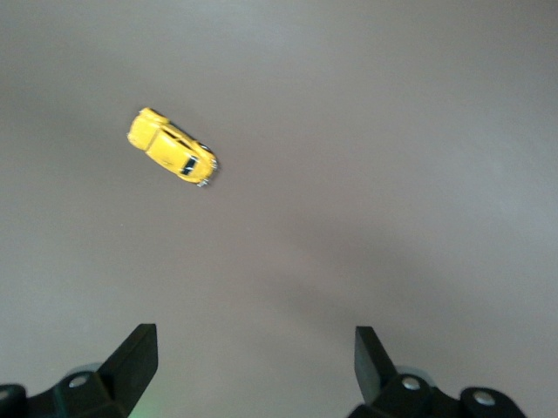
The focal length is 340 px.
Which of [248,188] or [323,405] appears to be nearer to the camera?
[248,188]

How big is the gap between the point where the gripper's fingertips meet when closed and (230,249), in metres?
0.277

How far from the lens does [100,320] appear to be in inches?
18.85

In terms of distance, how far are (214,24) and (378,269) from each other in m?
0.347

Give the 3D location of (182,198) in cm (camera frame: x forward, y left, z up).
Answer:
(42.3, 12.3, 1.5)

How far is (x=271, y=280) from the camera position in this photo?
0.442m

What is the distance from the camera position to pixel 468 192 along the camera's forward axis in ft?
1.295

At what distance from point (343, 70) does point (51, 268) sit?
1.516 ft

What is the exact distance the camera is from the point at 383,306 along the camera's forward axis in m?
0.439

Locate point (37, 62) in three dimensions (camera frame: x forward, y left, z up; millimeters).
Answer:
(392, 286, 174)

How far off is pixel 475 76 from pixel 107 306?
21.53 inches

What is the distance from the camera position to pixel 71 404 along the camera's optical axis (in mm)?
96

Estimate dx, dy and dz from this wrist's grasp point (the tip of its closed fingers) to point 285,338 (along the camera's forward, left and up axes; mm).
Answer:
(298, -17, -116)

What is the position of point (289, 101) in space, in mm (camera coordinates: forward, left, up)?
(384, -9, 124)

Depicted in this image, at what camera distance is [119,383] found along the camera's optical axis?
0.380 ft

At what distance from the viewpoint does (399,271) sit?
426 millimetres

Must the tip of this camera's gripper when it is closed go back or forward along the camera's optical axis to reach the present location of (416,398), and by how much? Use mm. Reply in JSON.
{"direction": "back", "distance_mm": 66}

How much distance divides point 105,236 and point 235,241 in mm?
174

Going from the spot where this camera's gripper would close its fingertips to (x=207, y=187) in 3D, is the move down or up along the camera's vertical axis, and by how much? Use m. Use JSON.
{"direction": "up", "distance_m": 0.088}

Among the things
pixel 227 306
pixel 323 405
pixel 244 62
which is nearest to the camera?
pixel 244 62

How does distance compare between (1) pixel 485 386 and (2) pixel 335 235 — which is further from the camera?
(1) pixel 485 386

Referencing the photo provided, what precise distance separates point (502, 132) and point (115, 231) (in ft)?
1.591

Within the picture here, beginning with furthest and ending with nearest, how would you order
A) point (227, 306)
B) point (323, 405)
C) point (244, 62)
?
point (323, 405) → point (227, 306) → point (244, 62)

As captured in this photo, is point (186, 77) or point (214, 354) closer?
point (186, 77)

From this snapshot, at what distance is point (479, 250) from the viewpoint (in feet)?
1.351

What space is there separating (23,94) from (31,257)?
0.706ft

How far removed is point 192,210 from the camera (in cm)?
42.6
